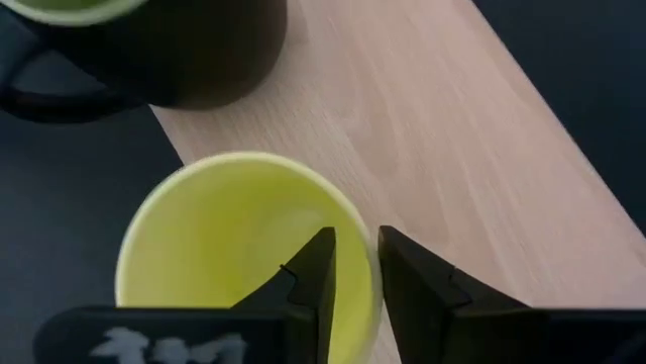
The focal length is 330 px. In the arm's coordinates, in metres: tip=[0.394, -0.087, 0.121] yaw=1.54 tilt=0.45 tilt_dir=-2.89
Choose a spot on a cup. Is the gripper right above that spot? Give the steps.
Cup: pixel (227, 218)
Spot straight below the gripper: (362, 226)
Offset right in the picture ≈ -0.058 m
Offset up in the picture ≈ 0.005 m
Picture right, in the arm's axes = (cos(yaw), sin(yaw)) = (cos(1.54), sin(1.54)) = (0.031, 1.000)
Picture up, in the arm's axes = (-sin(yaw), cos(yaw)) = (-1.000, 0.031)
Move = offset right × picture right + offset up × picture up = -0.058 × (0.031, 1.000) + 0.005 × (-1.000, 0.031) = (-0.007, -0.058) m
Goal = tip + move = (0.394, -0.087) + (-0.007, -0.058) = (0.387, -0.145) m
Distance to move = √((-0.007)² + (-0.058)²) = 0.058 m
Lined up (within 0.02 m)? 0.058 ≥ 0.02, so no
